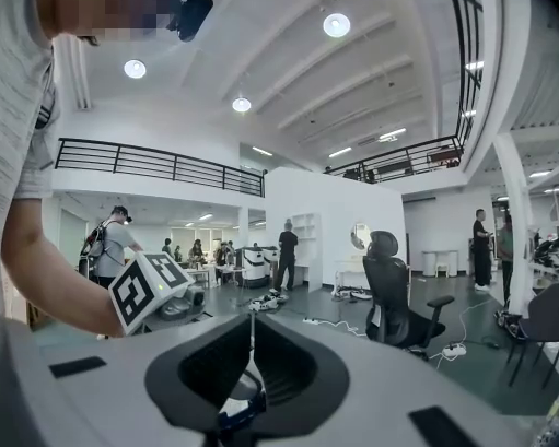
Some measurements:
For the spot at [260, 230] versus the spot at [161, 192], the deeper object is the spot at [260, 230].
Straight-line distance, the spot at [186, 225] to the spot at [260, 230]: 2.88 metres.
The distance from the camera to the spot at [186, 225] is 5.67 metres.
